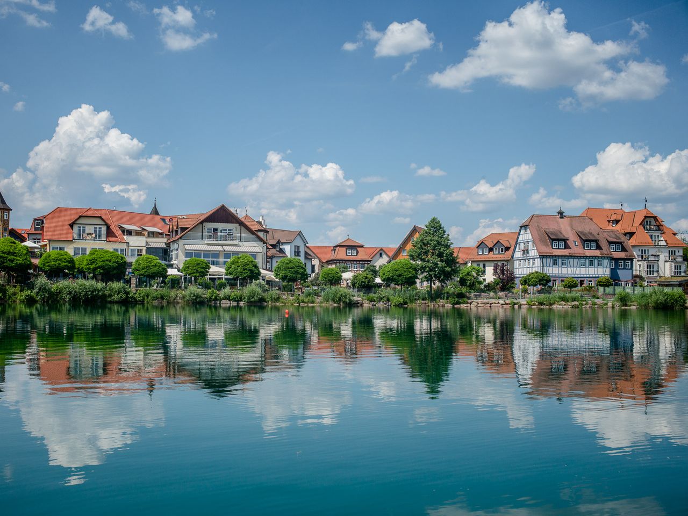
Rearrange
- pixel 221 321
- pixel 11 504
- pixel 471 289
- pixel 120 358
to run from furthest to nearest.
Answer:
pixel 471 289, pixel 221 321, pixel 120 358, pixel 11 504

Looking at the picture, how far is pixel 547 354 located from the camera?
21000mm

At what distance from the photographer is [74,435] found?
33.0 feet

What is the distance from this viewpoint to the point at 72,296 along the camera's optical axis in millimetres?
51344

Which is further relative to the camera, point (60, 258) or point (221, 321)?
point (60, 258)

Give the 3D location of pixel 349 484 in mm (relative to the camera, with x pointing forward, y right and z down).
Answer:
(8148, 72, 3205)

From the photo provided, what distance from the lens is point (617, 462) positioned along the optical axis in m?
9.15

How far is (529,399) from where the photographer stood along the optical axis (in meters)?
13.3

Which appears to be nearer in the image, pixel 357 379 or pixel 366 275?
pixel 357 379

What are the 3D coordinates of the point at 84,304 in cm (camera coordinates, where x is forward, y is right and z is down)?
(5125, -2308, 414)

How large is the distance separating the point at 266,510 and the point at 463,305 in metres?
55.9

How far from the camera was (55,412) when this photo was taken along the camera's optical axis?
1159 cm

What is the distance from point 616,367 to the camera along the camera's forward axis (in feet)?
58.6

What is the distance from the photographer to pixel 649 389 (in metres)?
14.5

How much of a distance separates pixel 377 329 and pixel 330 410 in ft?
67.0

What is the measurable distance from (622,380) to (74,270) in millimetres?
53352

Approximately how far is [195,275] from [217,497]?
180ft

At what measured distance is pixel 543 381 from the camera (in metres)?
15.5

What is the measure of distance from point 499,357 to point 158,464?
14126 mm

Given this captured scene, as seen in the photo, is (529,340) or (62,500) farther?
(529,340)

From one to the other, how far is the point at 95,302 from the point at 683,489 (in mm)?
53523

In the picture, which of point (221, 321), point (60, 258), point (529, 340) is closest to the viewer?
point (529, 340)

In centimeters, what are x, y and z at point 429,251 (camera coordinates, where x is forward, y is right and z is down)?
(6656, 991, -71)
